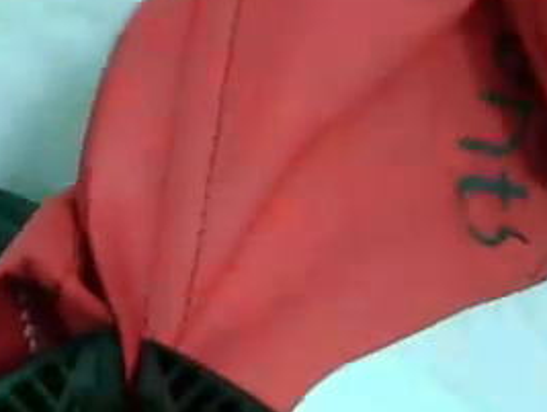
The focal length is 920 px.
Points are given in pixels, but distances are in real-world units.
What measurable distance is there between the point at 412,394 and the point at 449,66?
2.83 inches

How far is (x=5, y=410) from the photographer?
11.0 cm

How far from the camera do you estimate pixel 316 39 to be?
0.158 metres

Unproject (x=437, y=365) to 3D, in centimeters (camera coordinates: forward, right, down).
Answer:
(20.3, 3.5, 3.4)

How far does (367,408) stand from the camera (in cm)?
20.4

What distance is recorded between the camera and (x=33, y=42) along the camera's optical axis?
0.181m

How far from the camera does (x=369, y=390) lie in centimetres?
20.3

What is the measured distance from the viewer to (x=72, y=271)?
135mm

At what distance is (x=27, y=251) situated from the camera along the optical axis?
0.438 feet

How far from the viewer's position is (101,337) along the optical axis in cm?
13.1

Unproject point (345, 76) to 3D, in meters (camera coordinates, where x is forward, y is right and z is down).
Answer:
(0.160, 0.012, -0.022)

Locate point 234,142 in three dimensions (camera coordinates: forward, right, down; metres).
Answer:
(0.151, -0.006, -0.010)

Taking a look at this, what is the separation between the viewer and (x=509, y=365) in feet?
0.668
